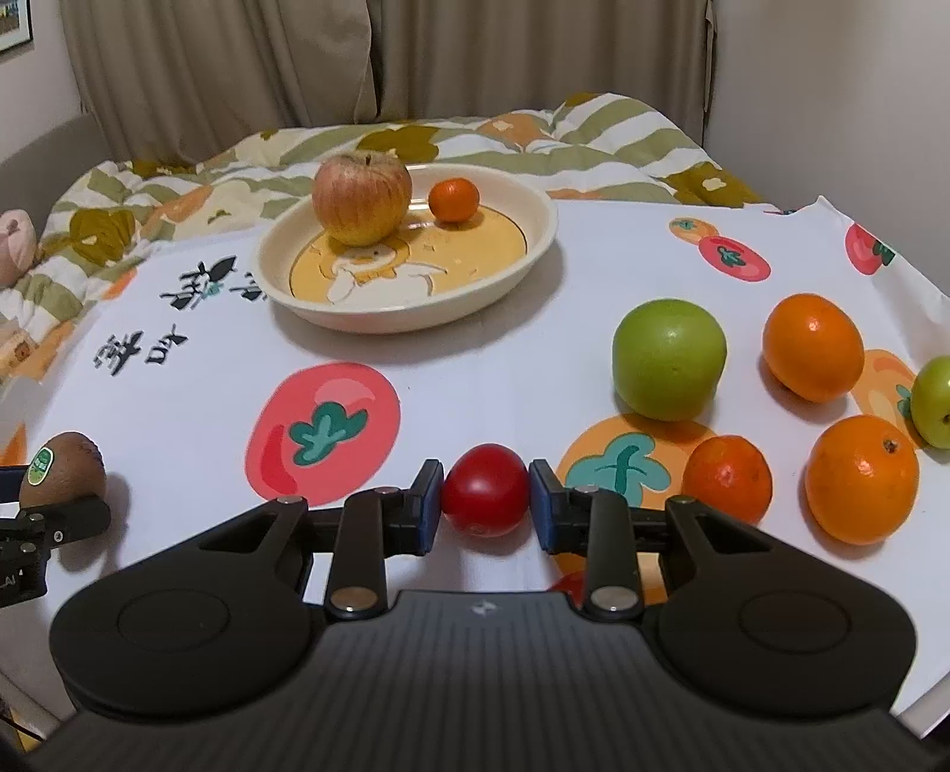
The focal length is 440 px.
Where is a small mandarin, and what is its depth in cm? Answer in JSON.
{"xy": [453, 201], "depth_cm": 29.4}
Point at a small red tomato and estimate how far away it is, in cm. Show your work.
Position in the image: (485, 497)
Endpoints: (486, 443), (486, 537)
Size in the image = 537 - 443 = 94 px
Actual size ≈ 2.9 cm
Distance = focal length · actual size / size in the image = 440 · 2.9 / 94 = 13.6 cm
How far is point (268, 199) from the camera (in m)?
0.791
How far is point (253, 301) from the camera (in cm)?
27.2
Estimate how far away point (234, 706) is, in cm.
3.2
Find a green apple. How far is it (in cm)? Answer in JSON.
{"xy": [670, 358], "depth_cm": 16.3}
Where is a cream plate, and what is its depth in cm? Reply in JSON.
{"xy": [523, 262], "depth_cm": 22.1}
